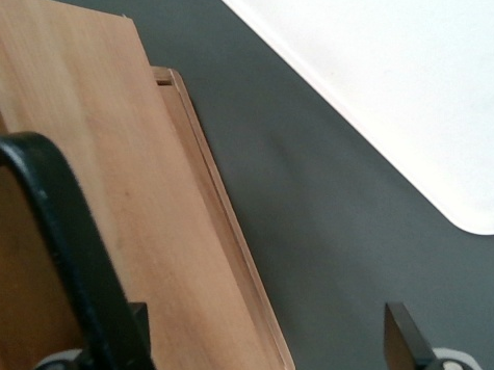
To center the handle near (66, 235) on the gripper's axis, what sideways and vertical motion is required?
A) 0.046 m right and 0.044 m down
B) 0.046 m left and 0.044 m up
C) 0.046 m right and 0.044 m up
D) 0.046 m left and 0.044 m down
B
